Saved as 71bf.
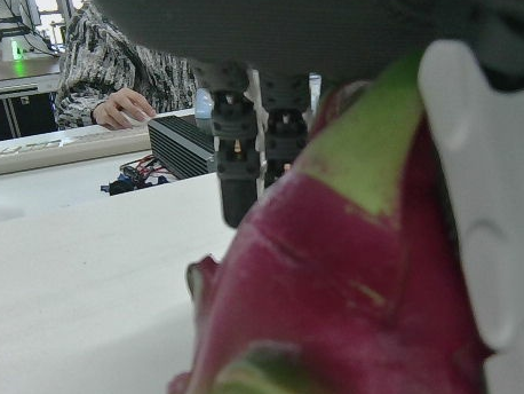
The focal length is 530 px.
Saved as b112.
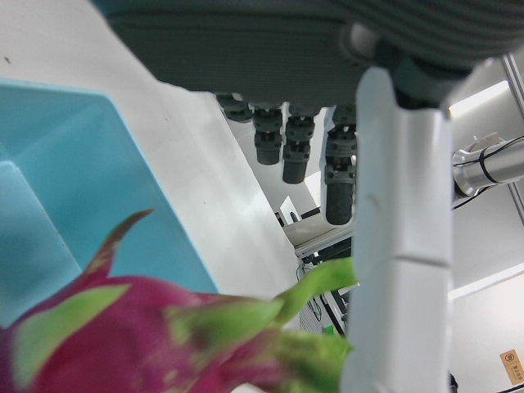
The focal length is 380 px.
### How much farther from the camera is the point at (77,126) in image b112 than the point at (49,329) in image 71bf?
76 mm

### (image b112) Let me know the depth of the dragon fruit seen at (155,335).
159 mm

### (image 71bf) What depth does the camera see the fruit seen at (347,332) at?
81 mm

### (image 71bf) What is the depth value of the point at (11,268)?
308 mm

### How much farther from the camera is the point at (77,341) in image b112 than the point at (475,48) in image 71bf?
82 mm

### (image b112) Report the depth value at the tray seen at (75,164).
326 mm

